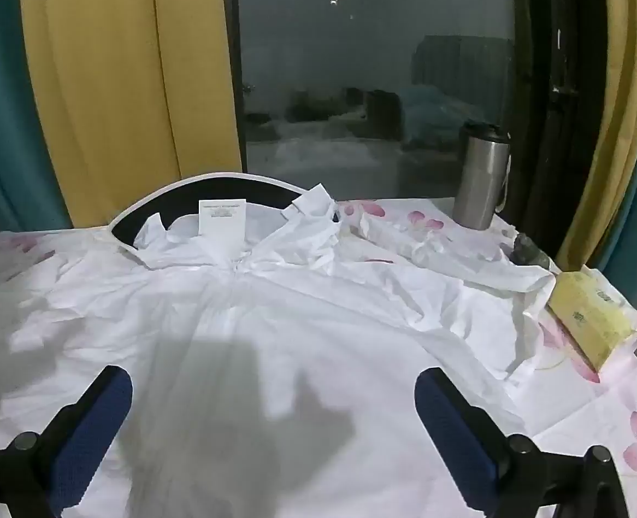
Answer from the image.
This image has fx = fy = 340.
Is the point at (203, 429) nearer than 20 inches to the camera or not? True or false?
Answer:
true
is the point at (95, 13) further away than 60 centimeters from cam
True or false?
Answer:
false
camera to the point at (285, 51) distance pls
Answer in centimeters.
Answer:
about 59.4 centimeters
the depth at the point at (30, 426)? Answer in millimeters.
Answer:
about 177 millimeters
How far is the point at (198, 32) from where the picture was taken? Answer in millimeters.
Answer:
about 330 millimeters
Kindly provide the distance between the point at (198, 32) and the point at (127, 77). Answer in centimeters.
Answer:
about 12.5 centimeters
